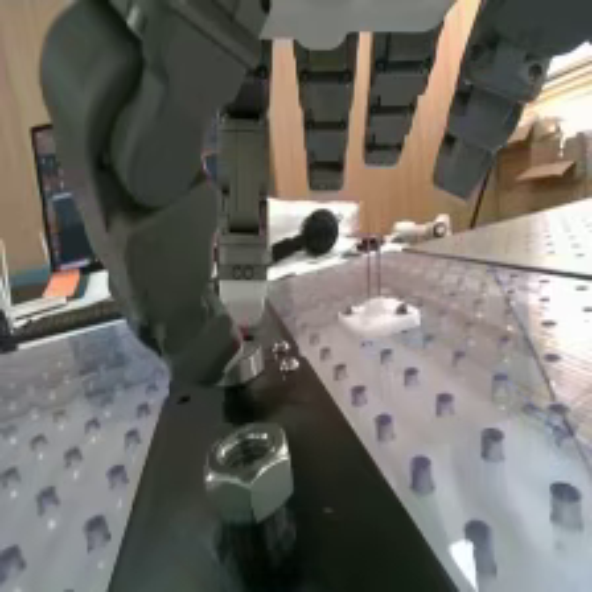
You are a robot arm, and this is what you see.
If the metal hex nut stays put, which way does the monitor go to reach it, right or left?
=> Right
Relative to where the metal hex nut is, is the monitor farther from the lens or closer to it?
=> Farther
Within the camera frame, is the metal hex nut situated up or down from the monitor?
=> Down
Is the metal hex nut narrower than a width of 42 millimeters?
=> Yes
